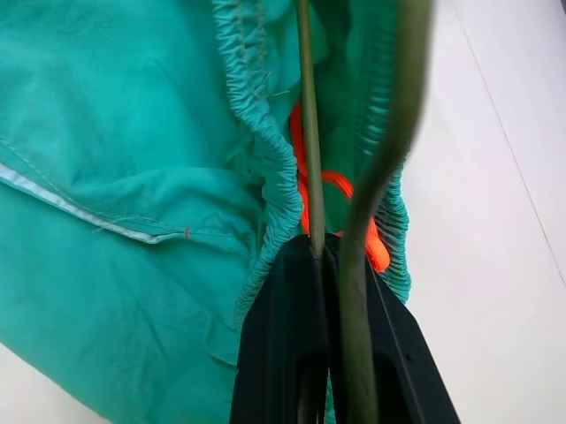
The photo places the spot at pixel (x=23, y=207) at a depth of 13.4 cm.
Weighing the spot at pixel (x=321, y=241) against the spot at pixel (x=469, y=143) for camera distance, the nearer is the spot at pixel (x=321, y=241).
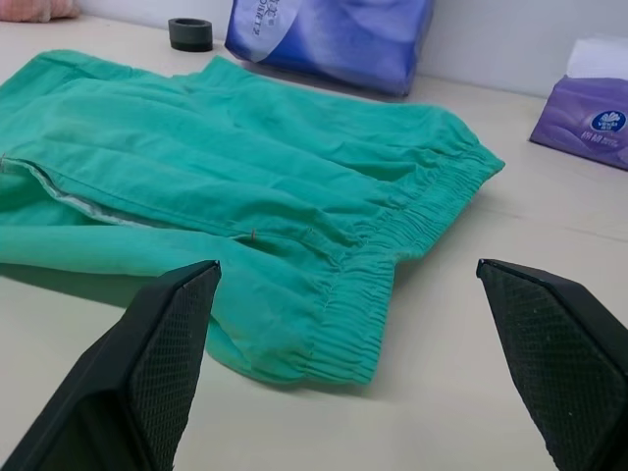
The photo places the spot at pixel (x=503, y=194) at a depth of 29.5 cm.
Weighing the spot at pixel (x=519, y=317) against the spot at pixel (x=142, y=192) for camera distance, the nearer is the spot at pixel (x=519, y=317).
